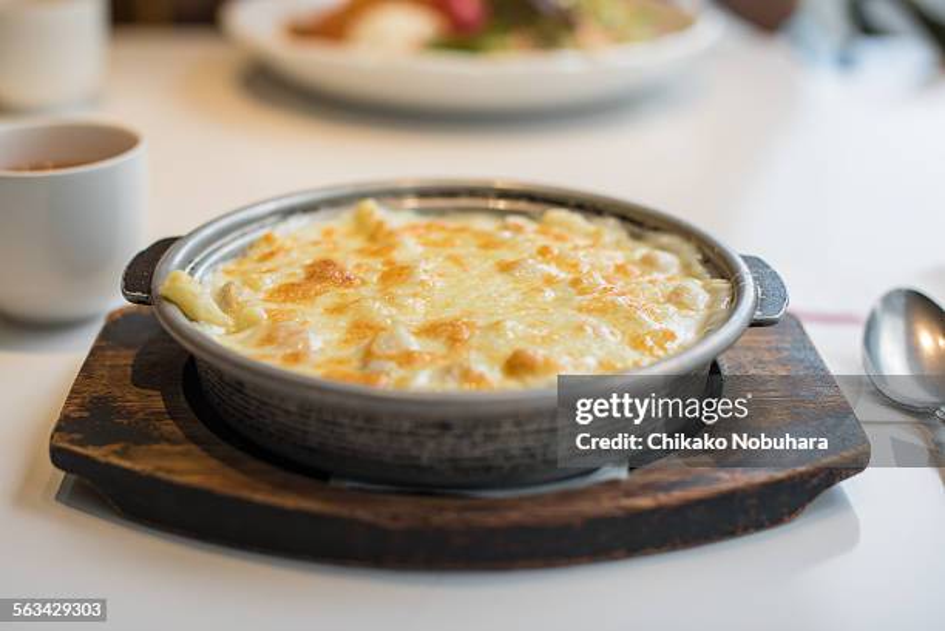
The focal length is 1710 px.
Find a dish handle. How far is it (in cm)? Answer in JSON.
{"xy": [766, 292], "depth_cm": 55.4}
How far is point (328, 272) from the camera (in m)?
0.565
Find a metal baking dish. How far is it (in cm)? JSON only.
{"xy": [419, 417], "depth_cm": 47.2}
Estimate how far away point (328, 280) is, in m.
0.561
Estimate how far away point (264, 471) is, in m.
0.497
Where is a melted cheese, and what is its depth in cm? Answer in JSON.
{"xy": [457, 298], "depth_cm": 55.1}
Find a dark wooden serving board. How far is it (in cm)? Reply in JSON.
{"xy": [334, 523], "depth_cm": 48.1}
